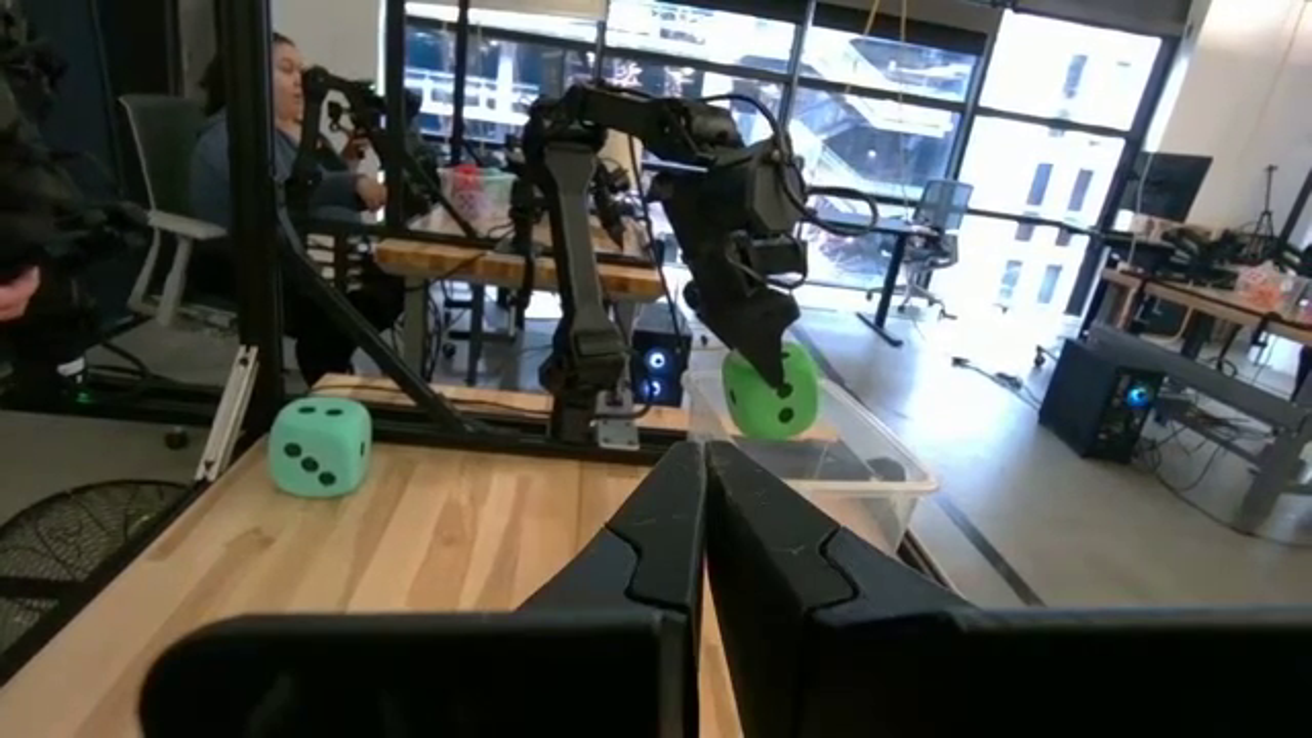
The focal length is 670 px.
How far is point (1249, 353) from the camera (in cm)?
292.5
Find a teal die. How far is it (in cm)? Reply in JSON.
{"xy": [320, 439], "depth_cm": 65.5}
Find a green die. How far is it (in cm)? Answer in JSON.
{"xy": [771, 413], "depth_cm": 65.5}
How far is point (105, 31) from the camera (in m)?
2.925
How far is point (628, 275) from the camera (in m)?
1.781
